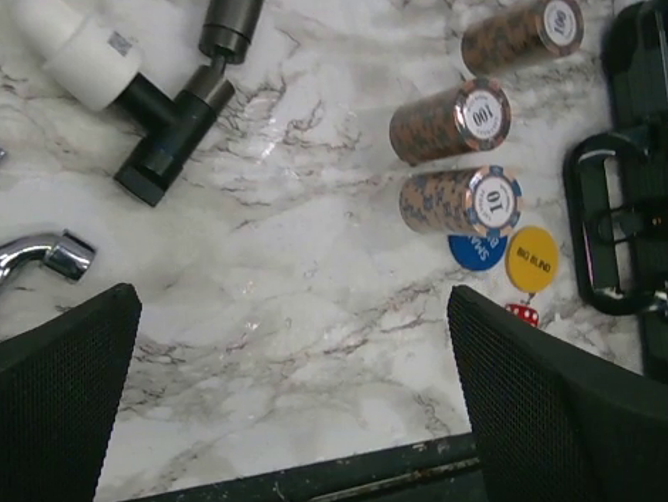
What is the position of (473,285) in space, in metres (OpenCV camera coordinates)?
(0.097, 0.023, 0.390)

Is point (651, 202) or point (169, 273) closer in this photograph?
point (169, 273)

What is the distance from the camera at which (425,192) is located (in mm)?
331

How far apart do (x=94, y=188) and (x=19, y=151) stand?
0.038 metres

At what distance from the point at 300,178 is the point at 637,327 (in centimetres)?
32.1

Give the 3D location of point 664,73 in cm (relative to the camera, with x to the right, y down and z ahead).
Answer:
(23.3, -12.5, 39.1)

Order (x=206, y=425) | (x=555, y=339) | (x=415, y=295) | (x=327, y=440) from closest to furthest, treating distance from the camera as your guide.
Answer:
(x=555, y=339) < (x=206, y=425) < (x=327, y=440) < (x=415, y=295)

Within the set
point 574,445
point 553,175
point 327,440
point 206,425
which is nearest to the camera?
point 574,445

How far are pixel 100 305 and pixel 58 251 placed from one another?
5.83 inches

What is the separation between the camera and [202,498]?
12.42 inches

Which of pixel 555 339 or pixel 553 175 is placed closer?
pixel 555 339

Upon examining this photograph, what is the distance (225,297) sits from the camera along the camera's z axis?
0.311 m

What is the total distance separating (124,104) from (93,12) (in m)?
0.042

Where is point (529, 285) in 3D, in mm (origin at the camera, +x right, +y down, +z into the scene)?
(141, 24, 407)

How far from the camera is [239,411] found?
0.319 m

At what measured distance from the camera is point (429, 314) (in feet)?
1.224

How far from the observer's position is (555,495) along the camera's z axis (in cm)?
8.8

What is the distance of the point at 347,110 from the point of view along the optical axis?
339mm

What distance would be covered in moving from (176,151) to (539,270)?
273mm

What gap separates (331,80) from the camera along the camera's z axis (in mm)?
333

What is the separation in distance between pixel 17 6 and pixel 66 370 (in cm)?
19.2

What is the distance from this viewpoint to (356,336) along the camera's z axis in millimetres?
350

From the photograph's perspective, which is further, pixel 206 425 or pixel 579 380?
pixel 206 425
